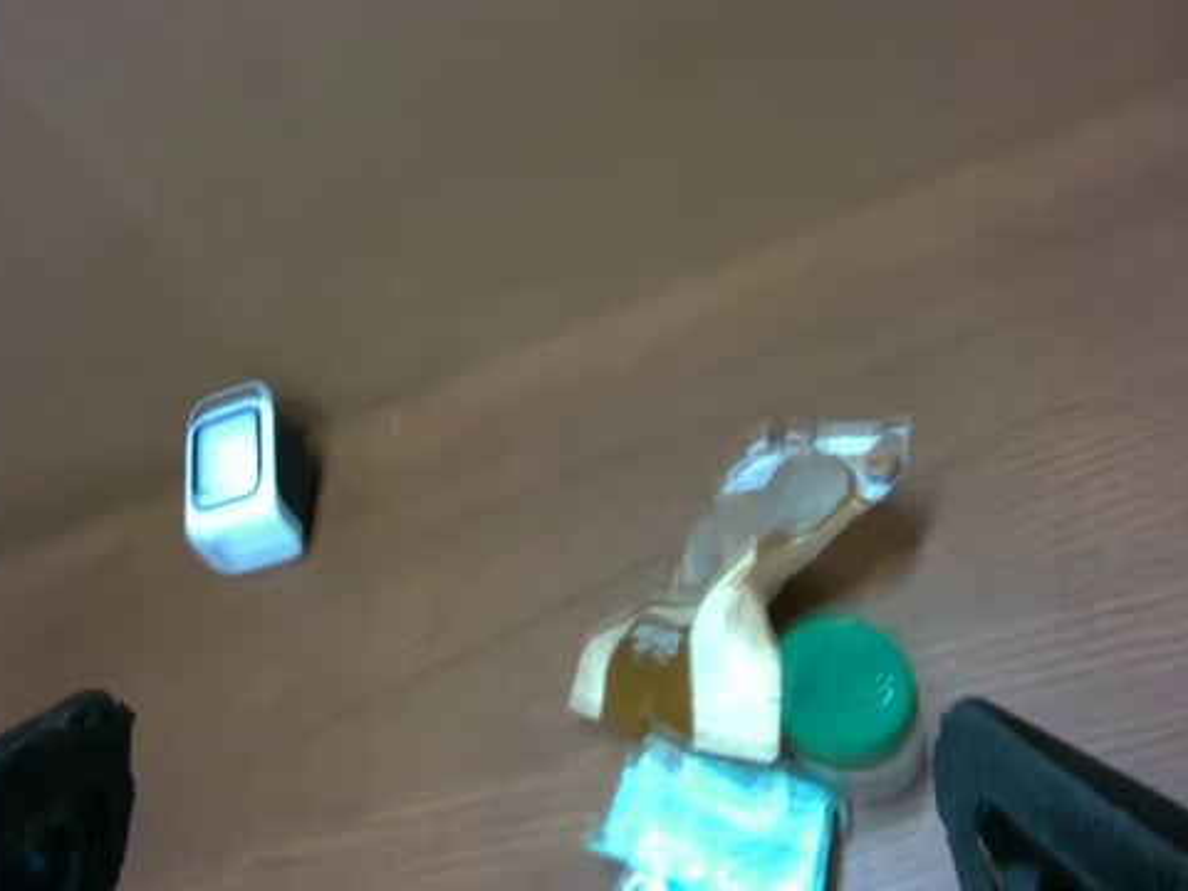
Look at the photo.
- To move the white barcode scanner at x=248, y=456 onto the spot of the green-lidded jar at x=847, y=701 by the shortest path, which way does it go in the image, left or right?
- right
- In a horizontally mirrored copy of this shot, the white barcode scanner at x=248, y=456 sits on which side of the green-lidded jar at x=847, y=701, left or right?
- right
- Is a small cleared corner of the counter enough for the white barcode scanner at x=248, y=456 if it's enough for the green-lidded jar at x=847, y=701?
- no
- Suppose a depth sensor read the white barcode scanner at x=248, y=456 as exactly as far away as the green-lidded jar at x=847, y=701, and the reading for the green-lidded jar at x=847, y=701 was accurate. Was the reading for the white barcode scanner at x=248, y=456 too high or too low?
- too low
- If a list named the green-lidded jar at x=847, y=701 as the compact one and the white barcode scanner at x=248, y=456 as the bulky one, would the list contain an error?
- no
- If depth keying removed only the more distant of the green-lidded jar at x=847, y=701 and the white barcode scanner at x=248, y=456, would the white barcode scanner at x=248, y=456 stay in the picture?
- no
